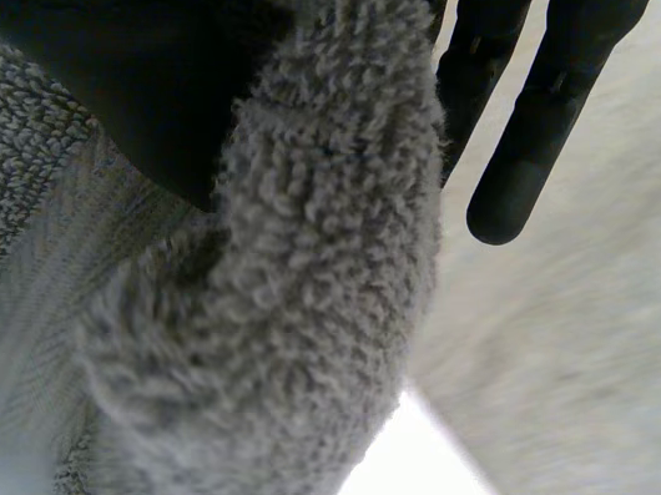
Operator: Estimate the distance that separates the surface at (460, 407) and the surface at (641, 196). Answer in a sentence.
Robot: Going straight from the surface at (460, 407) to the surface at (641, 196) covers 0.319 metres.
Operator: Estimate the distance that separates the surface at (410, 394) and the surface at (484, 293). Answer in a sentence.
Robot: Going straight from the surface at (410, 394) to the surface at (484, 293) covers 0.152 metres.
Operator: Estimate the distance that separates the surface at (553, 106) and the surface at (536, 393). Answer in a sentence.
Robot: Going straight from the surface at (553, 106) to the surface at (536, 393) covers 0.499 metres.
Operator: Estimate depth: the surface at (553, 106). Answer in a sentence.
Robot: The camera sees the surface at (553, 106) at a depth of 0.122 metres.
